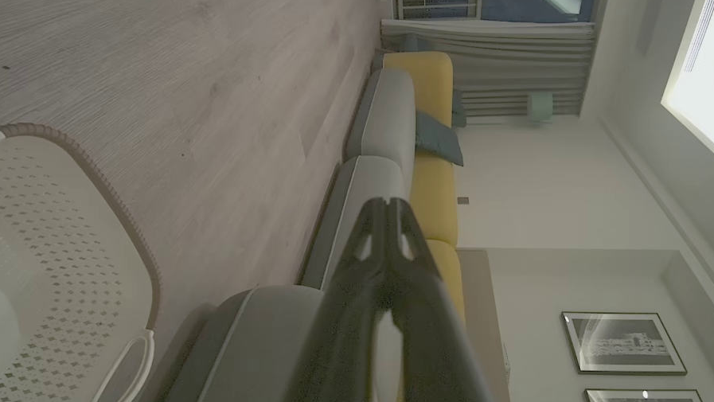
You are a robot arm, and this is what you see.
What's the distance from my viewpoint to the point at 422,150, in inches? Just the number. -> 123.8
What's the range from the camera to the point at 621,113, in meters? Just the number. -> 3.873
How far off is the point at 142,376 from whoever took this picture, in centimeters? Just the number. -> 49.3
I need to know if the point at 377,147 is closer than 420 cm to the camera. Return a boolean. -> true
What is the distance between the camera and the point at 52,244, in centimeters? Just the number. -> 50.4
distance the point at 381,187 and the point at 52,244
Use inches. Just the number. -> 56.7
